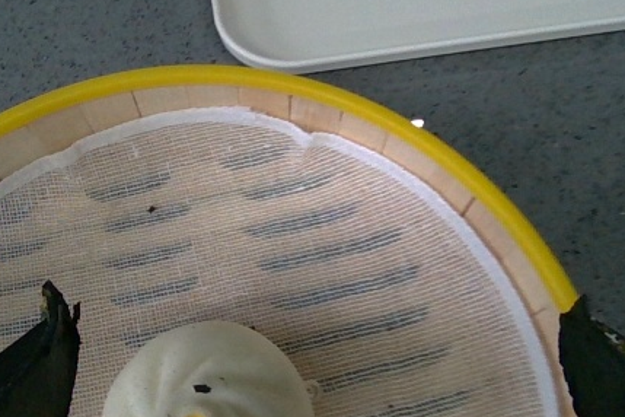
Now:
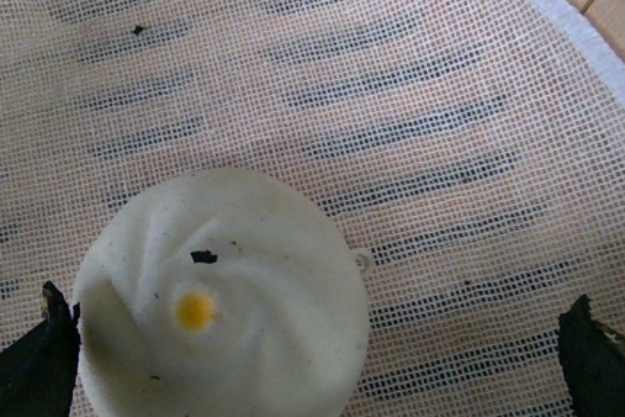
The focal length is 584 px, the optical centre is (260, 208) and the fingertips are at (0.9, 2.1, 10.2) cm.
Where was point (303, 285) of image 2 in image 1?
[270, 408]
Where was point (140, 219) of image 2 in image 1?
[156, 359]
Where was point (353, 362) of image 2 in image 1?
out of view
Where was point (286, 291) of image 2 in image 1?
[258, 413]
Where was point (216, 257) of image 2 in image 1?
[210, 388]
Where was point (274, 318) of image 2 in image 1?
out of view
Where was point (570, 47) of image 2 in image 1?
[456, 236]
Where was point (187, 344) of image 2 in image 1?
out of view
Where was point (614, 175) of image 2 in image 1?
[491, 328]
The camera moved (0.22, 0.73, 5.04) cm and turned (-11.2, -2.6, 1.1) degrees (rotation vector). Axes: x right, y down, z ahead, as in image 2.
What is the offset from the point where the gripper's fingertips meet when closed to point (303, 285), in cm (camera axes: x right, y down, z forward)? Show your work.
In image 1: (270, 408)
Lens distortion: small
With the camera's turn undone = (270, 408) rotated by (11.2, 2.6, -1.1) degrees = (298, 287)
Disparity in x = 298 - 303 = -5 px, too small to triangulate
Estimated depth ~ 9.4 cm
Right of the camera = (x - centre x) * depth / focal length = (303 - 260) * 9.4 / 584 = 0.7 cm
Down from the camera = (y - centre y) * depth / focal length = (285 - 208) * 9.4 / 584 = 1.2 cm
From the fingertips = (right, down, depth) - fingertips = (0.7, 1.2, 9.4) - (0.9, 2.1, 10.2) = (-0.2, -0.9, -0.8) cm
Is that point where the fingertips would close? maybe
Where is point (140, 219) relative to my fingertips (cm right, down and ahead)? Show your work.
In image 1: (156, 359)
Lens distortion: small
With the camera's turn undone = (156, 359) rotated by (11.2, 2.6, -1.1) degrees = (188, 243)
Disparity in x = 188 - 140 = 48 px
Pixels from centre = 188 - 260 = -72 px
Depth = (focal length * move right - pixels from centre * move ahead) / disparity = (584 * 0.22 - (-72) * 5.04) / 48 = (128.48 - (-362.88)) / 48 = 491.36 / 48 = 10.2 cm
Right of the camera = (x - centre x) * depth / focal length = (140 - 260) * 10.2 / 584 = -2.1 cm
Down from the camera = (y - centre y) * depth / focal length = (219 - 208) * 10.2 / 584 = 0.2 cm
From the fingertips = (right, down, depth) - fingertips = (-2.1, 0.2, 10.2) - (0.9, 2.1, 10.2) = (-3.0, -1.9, 0.0) cm
Is that point where the fingertips would close? maybe
